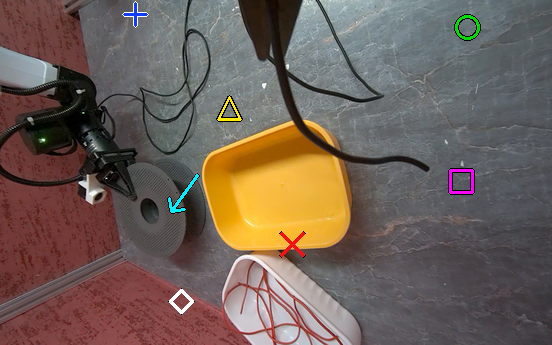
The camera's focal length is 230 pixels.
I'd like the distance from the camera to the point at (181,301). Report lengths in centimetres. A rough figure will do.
62

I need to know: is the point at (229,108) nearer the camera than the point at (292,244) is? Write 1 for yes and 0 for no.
0

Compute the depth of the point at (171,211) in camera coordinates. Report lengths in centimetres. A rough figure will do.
47

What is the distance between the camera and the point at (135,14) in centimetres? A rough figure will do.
51

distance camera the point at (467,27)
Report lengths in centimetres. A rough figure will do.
25

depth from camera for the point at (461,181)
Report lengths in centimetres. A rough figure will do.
28

